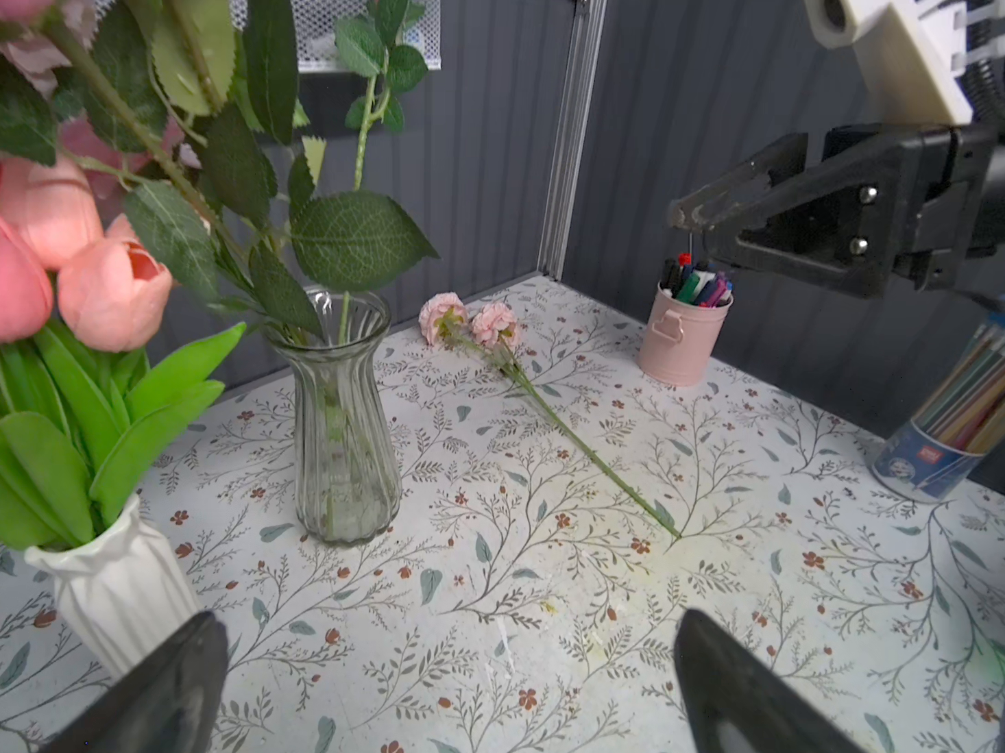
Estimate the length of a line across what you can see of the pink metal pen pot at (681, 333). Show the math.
Real span ≈ 10.8 cm
Edge pixels: (666, 382), (692, 305)
Span in pixels = √((692 − 666)² + (382 − 305)²) = 81 px
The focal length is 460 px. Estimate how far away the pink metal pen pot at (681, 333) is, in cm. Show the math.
Distance = focal length × real span ÷ span in pixels = 460 × 10.8 ÷ 81 = 61.3 cm
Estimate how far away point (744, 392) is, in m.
0.641
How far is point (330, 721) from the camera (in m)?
0.330
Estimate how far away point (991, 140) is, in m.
0.185
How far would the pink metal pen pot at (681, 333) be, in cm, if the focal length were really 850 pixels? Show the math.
Distance = focal length × real span ÷ span in pixels = 850 × 10.8 ÷ 81 = 113.3 cm
